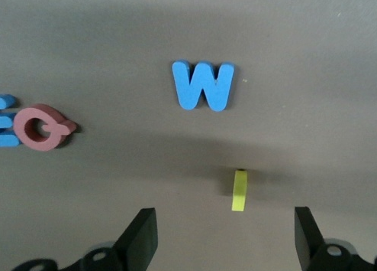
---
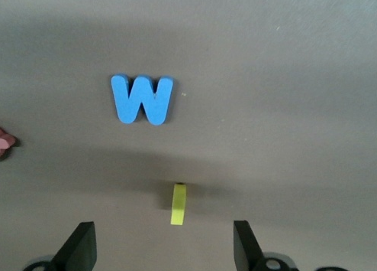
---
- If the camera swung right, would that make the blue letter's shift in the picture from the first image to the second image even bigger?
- Yes.
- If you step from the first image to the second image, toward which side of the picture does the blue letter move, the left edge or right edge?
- Left edge.
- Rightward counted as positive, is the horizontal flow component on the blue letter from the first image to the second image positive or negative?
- Negative.
